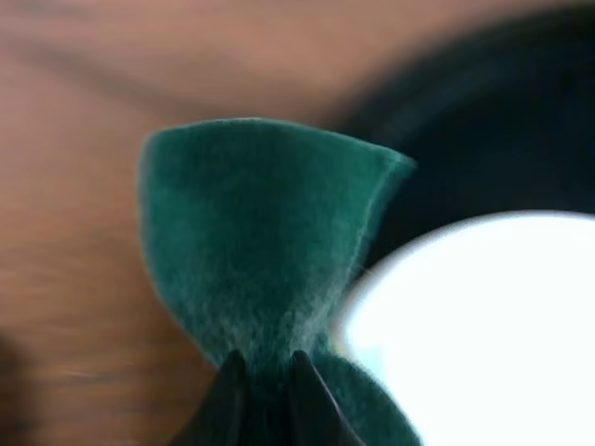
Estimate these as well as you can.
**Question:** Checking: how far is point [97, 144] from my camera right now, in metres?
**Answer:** about 0.181 metres

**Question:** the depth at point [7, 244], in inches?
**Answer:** about 6.4 inches

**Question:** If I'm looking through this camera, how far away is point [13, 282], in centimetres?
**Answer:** about 15.6 centimetres

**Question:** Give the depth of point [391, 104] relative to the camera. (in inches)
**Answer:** about 7.2 inches

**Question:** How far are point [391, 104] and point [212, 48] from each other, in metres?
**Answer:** about 0.092 metres

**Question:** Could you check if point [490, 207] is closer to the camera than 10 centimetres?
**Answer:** no

